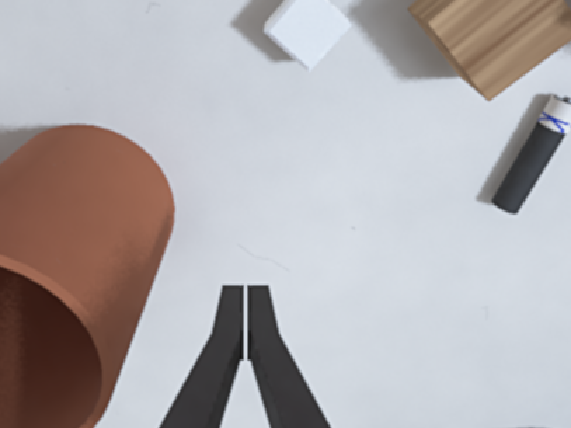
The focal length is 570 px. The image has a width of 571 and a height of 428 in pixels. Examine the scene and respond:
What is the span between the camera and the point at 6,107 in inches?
8.27

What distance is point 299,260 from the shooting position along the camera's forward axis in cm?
24.1

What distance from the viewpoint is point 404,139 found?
21.7cm

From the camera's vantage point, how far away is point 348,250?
23.9 cm

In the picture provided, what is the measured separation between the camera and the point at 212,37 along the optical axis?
199 mm

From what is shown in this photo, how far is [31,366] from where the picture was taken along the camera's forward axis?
190 mm

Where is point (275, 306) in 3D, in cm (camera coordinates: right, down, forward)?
(-0.5, 4.0, 25.1)

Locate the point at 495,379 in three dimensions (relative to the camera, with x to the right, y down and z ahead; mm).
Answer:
(95, 75, 269)

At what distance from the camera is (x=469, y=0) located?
165 millimetres

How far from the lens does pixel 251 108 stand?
0.693 ft
